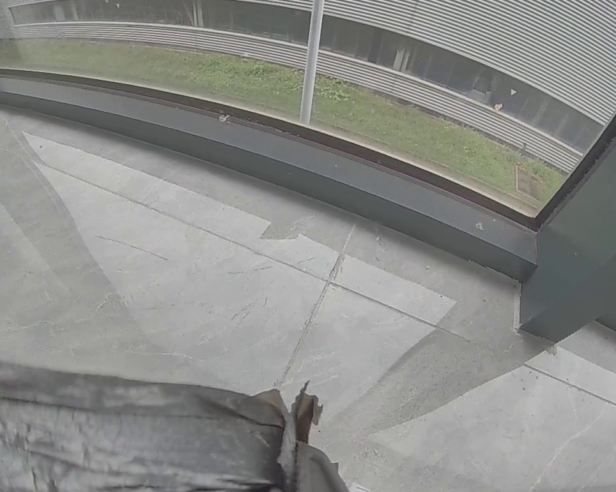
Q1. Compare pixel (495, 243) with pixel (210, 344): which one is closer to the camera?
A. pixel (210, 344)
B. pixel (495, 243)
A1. A

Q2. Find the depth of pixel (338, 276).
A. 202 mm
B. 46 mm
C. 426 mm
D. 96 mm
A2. C

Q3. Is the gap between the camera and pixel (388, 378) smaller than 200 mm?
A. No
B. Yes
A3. A

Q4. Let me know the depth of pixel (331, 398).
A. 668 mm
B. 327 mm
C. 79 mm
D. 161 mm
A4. B

